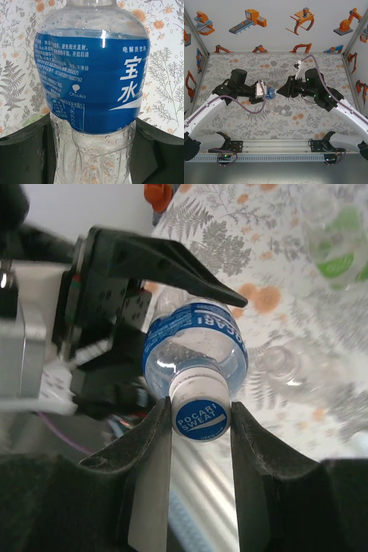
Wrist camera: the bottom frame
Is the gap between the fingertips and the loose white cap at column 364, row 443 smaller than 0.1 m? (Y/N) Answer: N.
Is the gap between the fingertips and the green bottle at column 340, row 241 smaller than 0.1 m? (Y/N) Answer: N.
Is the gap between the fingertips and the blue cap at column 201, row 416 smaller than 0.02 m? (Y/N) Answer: Y.
